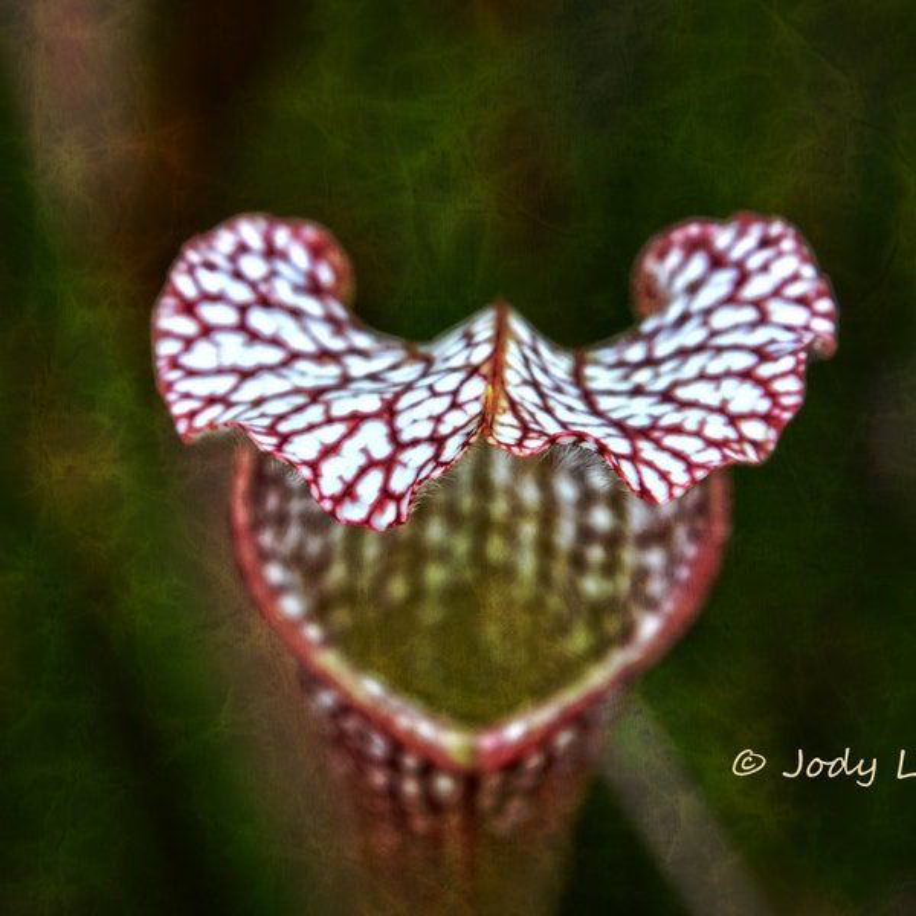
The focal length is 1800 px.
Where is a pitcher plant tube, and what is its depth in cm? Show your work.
Position in the image: (483, 512)
Endpoints: (354, 841), (678, 225)
Size in pixels = √((678 - 354)² + (841 - 225)²) = 696 px
Real size ≈ 6.2 cm
Distance = focal length · real size / size in pixels = 1800 · 6.2 / 696 = 16.0 cm
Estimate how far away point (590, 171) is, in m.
0.189
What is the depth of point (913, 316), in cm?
19.1
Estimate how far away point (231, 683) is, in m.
0.195
